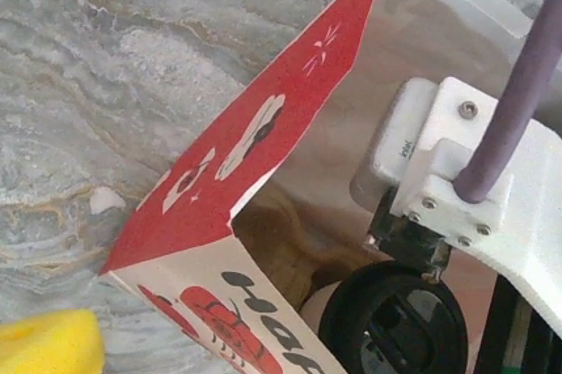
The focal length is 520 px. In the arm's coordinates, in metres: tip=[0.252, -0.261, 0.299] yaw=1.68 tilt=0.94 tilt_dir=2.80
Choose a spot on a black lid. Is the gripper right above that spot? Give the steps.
Black lid: at (398, 334)
Where the gripper would land: (113, 340)
Error right in the image ≈ 0.121 m
Error up in the image ≈ 0.004 m
Image right, in the arm's axes = (cos(yaw), sin(yaw)) = (cos(1.68), sin(1.68)) = (-0.109, 0.994)
Image up, in the arm's axes = (-sin(yaw), cos(yaw)) = (-0.994, -0.109)
Move = error right × image right + error up × image up = 0.121 × (-0.109, 0.994) + 0.004 × (-0.994, -0.109) = (-0.017, 0.120) m
New position = tip + move = (0.252, -0.261) + (-0.017, 0.120) = (0.235, -0.141) m
Distance to move = √((-0.017)² + 0.120²) = 0.121 m
Lined up (within 0.02 m)? 0.121 ≥ 0.02, so no
